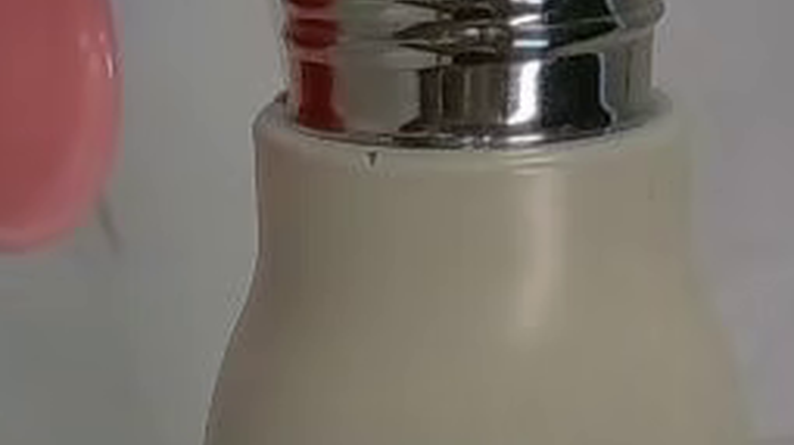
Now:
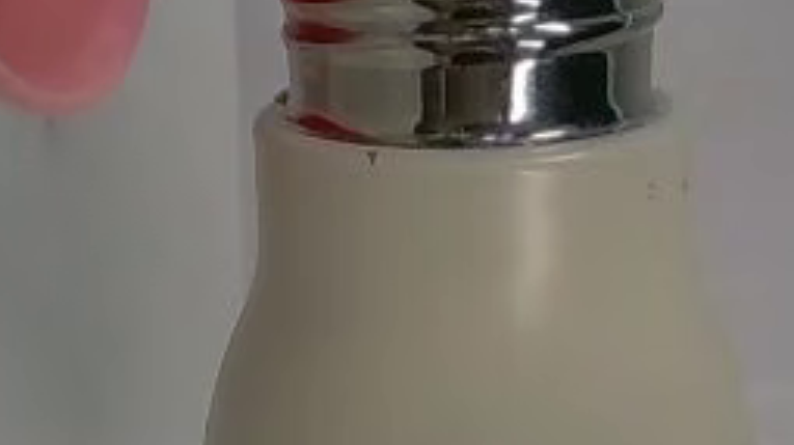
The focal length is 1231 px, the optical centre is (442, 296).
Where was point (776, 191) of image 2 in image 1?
out of view
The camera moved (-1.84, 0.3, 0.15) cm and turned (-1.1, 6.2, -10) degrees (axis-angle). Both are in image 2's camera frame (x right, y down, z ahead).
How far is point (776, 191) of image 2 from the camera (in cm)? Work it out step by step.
In image 1: out of view, so can't triangulate
Depth ~ 51.1 cm
